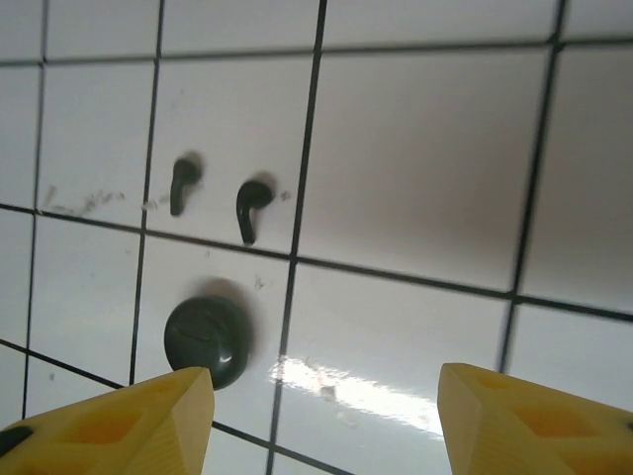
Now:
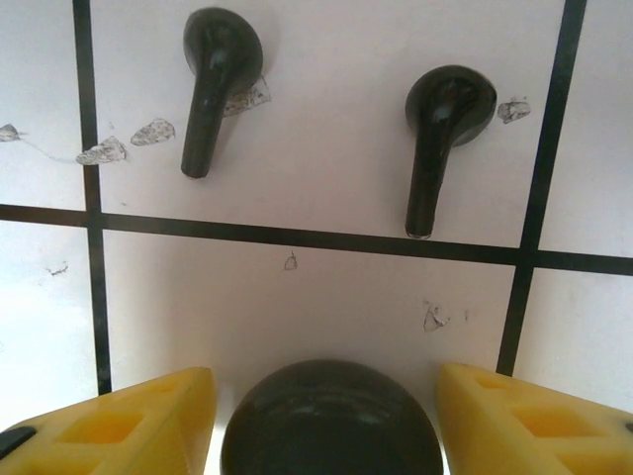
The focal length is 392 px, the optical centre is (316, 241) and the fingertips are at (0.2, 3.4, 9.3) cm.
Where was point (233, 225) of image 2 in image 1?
[188, 236]
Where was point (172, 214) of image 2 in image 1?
[168, 231]
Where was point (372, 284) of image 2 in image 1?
[235, 265]
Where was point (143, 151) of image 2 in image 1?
[162, 205]
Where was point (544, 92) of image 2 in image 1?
[296, 189]
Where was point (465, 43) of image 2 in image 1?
[269, 169]
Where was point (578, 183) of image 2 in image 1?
[310, 227]
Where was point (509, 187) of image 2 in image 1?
[285, 227]
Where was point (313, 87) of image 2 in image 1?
[217, 183]
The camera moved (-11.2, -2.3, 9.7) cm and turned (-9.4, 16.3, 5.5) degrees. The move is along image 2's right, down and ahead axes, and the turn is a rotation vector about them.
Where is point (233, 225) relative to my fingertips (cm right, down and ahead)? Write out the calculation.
In image 1: (188, 236)
Lens distortion: small
With the camera's turn undone = (188, 236) rotated by (9.4, -16.3, -5.5) degrees = (41, 185)
Parallax in x = 41 - 233 = -192 px
Pixels from centre = 41 - 316 = -275 px
Depth = (focal length · move right - pixels from centre · move ahead) / parallax = (392 · (-11.2) - (-275) · 9.7) / (-192) = (-4390.4 - (-2667.5)) / (-192) = -1722.9 / (-192) = 9.0 cm
Right of the camera = (x - centre x) · depth / focal length = (233 - 316) · 9.0 / 392 = -1.9 cm
Down from the camera = (y - centre y) · depth / focal length = (225 - 241) · 9.0 / 392 = -0.4 cm
From the fingertips = (right, down, depth) - fingertips = (-1.9, -0.4, 9.0) - (0.2, 3.4, 9.3) = (-2.1, -3.8, -0.3) cm
Between the fingers? no
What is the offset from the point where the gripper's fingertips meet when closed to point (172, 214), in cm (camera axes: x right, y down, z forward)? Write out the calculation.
In image 1: (168, 231)
Lens distortion: small
With the camera's turn undone = (168, 231) rotated by (9.4, -16.3, -5.5) degrees = (13, 181)
Parallax in x = 13 - 172 = -159 px
Pixels from centre = 13 - 316 = -303 px
Depth = (focal length · move right - pixels from centre · move ahead) / parallax = (392 · (-11.2) - (-303) · 9.7) / (-159) = (-4390.4 - (-2939.1)) / (-159) = -1451.3 / (-159) = 9.1 cm
Right of the camera = (x - centre x) · depth / focal length = (172 - 316) · 9.1 / 392 = -3.3 cm
Down from the camera = (y - centre y) · depth / focal length = (214 - 241) · 9.1 / 392 = -0.6 cm
From the fingertips = (right, down, depth) - fingertips = (-3.3, -0.6, 9.1) - (0.2, 3.4, 9.3) = (-3.5, -4.0, -0.2) cm
Between the fingers? no
